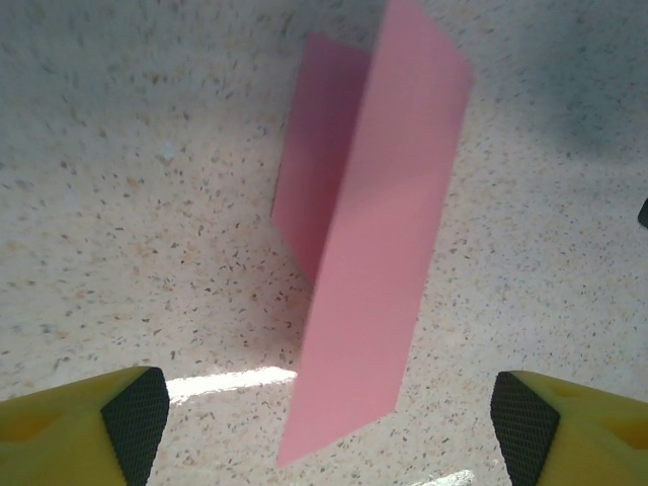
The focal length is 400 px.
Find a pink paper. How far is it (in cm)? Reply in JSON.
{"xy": [366, 172], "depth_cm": 15.9}
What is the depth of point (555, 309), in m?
0.28
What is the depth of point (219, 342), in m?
0.20
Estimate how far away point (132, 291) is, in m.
0.18
